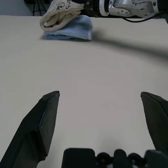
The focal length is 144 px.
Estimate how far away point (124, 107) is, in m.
0.246
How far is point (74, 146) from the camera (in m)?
0.191
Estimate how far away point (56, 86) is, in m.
0.296
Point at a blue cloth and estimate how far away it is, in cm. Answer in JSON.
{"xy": [70, 29], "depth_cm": 50.7}
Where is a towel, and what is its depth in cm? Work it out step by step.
Pixel: (58, 10)
Endpoints: (51, 2), (68, 22)
Size in pixels = √((68 - 51)² + (22 - 2)²) = 26 px
Actual size ≈ 8.6 cm
Distance = focal length · actual size / size in pixels = 144 · 8.6 / 26 = 47.6 cm
